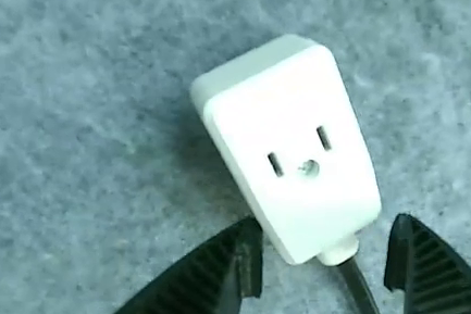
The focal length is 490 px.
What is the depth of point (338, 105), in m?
0.103
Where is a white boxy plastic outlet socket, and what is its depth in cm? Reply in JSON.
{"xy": [287, 139], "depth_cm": 10.5}
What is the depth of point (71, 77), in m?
0.120
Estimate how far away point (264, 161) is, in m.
0.105
